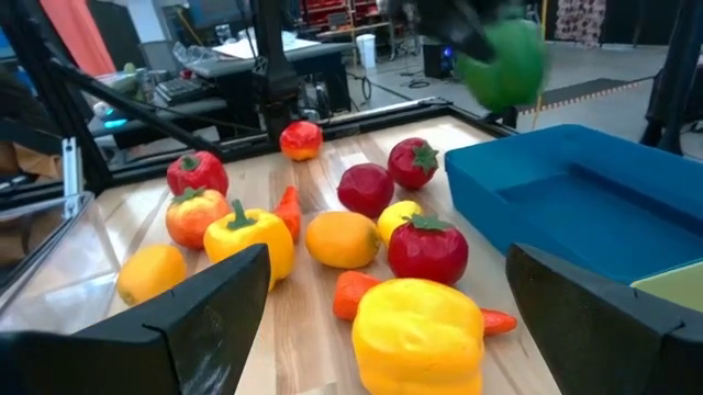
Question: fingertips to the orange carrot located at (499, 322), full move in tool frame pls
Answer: right 94 mm, down 119 mm, forward 117 mm

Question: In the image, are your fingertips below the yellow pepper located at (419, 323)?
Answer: no

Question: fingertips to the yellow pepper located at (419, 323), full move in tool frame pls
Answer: right 25 mm, down 83 mm, forward 73 mm

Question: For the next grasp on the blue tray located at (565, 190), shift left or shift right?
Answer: right

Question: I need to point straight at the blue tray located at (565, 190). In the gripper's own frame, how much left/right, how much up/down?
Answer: right 246 mm, down 85 mm

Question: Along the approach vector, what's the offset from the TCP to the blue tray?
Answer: 319 mm

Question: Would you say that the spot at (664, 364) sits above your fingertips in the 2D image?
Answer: no

